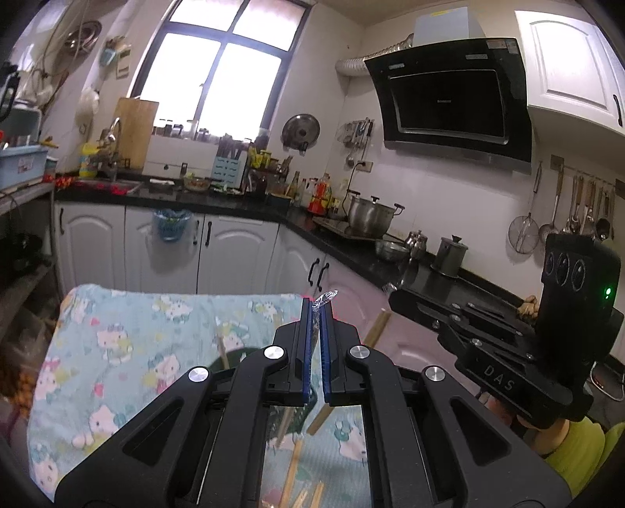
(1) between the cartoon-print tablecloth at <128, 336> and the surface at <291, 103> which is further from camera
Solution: The surface at <291, 103>
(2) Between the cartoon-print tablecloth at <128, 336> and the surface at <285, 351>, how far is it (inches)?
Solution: About 20.5 inches
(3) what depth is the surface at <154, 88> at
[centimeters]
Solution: About 113.6 centimeters
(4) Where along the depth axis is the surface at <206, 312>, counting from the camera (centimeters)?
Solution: About 57.7 centimeters
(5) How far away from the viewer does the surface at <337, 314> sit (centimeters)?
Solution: About 88.4 centimeters
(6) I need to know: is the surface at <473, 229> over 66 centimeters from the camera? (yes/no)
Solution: Yes
